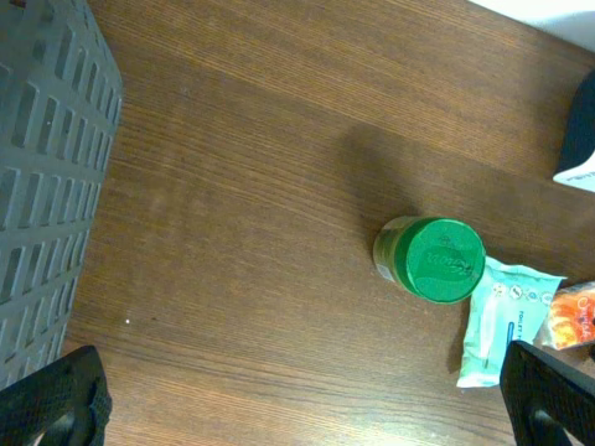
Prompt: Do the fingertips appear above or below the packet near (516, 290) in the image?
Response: In the image, the fingertips are below the packet near (516, 290).

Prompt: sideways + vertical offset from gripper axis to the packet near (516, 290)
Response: To center the packet near (516, 290) on the tool axis, the gripper moves 19.9 cm to the right and 15.1 cm down.

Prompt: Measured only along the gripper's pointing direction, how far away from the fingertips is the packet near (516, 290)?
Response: 24.3 cm forward.

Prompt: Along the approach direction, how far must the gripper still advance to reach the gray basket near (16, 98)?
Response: 9.8 cm along the approach axis.

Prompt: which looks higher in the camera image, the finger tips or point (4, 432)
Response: The finger tips are higher in the camera image.

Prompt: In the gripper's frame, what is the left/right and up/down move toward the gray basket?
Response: Translate 11.8 cm to the left and 4.7 cm up.

